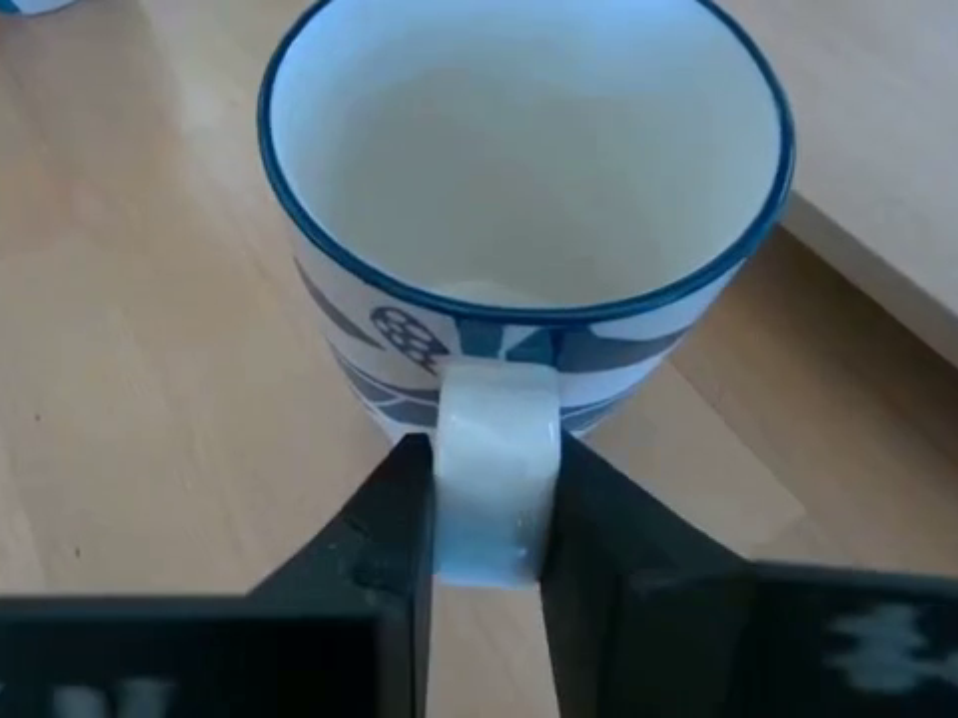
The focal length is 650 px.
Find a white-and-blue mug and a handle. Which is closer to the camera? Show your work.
White-and-blue mug: pixel (527, 150), depth ≈ 13.9 cm
Handle: pixel (495, 465), depth ≈ 8.6 cm
Comparison: 8.6 < 13.9
Answer: handle
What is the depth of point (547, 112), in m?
0.134
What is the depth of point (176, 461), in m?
0.189
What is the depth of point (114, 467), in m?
0.189
